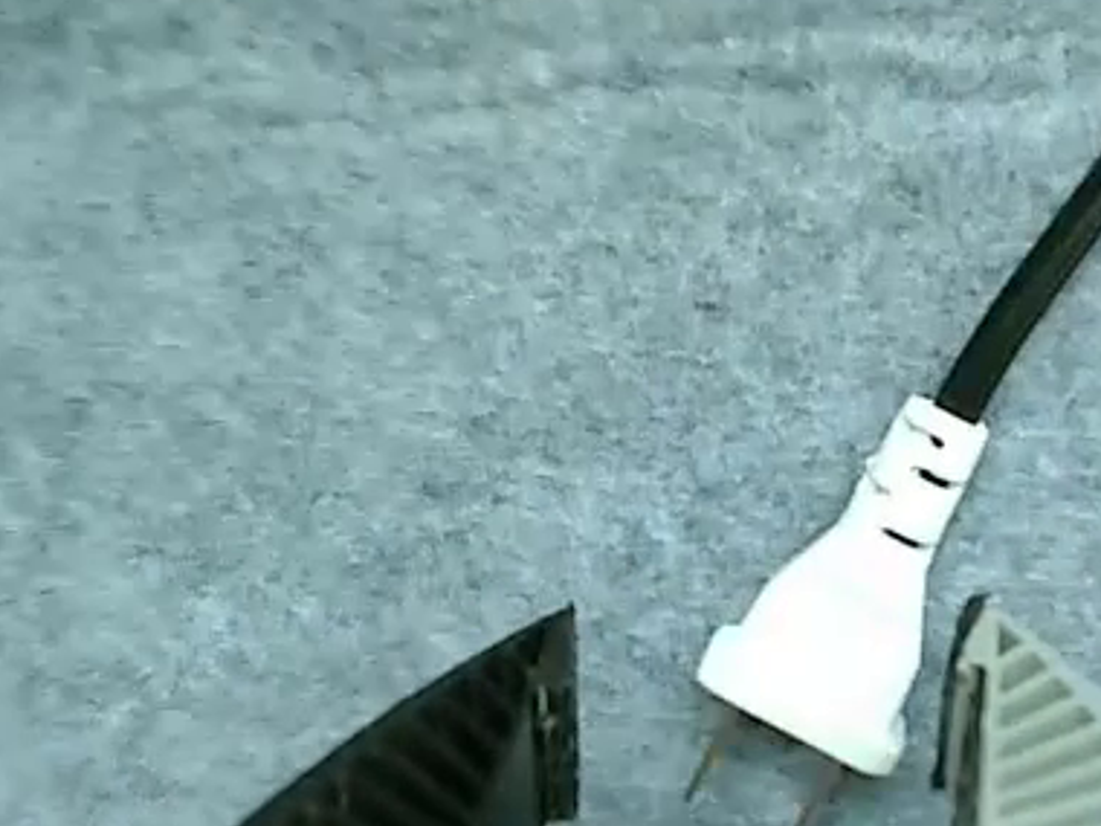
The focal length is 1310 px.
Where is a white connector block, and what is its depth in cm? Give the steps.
Pixel: (821, 662)
Opposite edges: (788, 733), (949, 412)
Apparent span = √((949 - 788)² + (733 - 412)²) = 359 px
Physical span ≈ 4.8 cm
Distance from the camera = focal length · physical span / apparent span = 1310 · 4.8 / 359 = 17.5 cm
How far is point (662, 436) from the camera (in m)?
0.188
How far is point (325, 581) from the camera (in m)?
0.201
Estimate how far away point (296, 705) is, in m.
0.204
